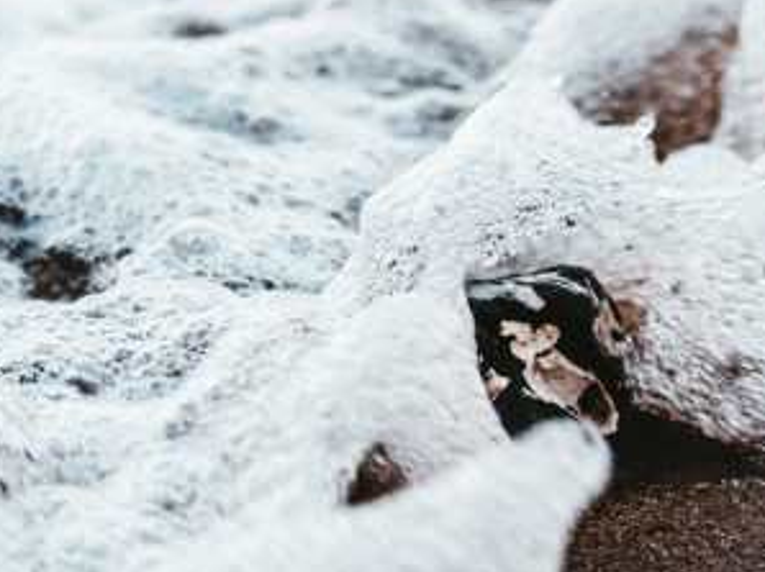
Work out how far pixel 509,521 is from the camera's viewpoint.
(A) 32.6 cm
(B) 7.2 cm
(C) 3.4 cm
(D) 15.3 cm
A
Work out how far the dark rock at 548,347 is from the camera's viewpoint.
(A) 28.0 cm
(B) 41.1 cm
B
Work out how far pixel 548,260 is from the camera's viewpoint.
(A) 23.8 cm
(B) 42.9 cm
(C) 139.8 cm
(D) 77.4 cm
B
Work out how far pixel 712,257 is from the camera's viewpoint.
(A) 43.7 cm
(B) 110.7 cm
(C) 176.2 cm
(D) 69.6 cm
A
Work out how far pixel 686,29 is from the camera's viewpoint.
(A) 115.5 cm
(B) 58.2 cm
B
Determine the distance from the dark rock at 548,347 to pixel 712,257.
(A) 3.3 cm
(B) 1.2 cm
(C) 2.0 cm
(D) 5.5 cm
D
